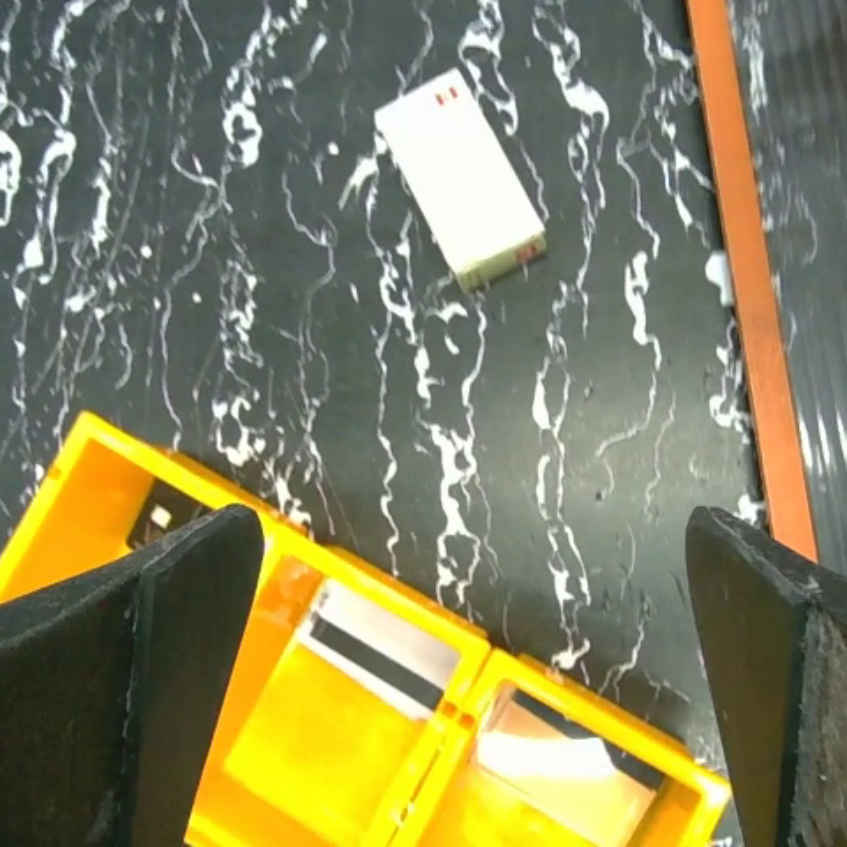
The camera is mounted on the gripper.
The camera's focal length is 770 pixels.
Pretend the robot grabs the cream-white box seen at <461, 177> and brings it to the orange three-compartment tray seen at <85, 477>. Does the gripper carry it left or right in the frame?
left
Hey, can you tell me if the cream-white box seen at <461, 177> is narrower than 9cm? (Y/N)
Y
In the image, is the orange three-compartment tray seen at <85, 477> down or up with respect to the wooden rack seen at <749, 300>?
down
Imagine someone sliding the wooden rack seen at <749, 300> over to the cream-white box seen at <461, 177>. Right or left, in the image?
left
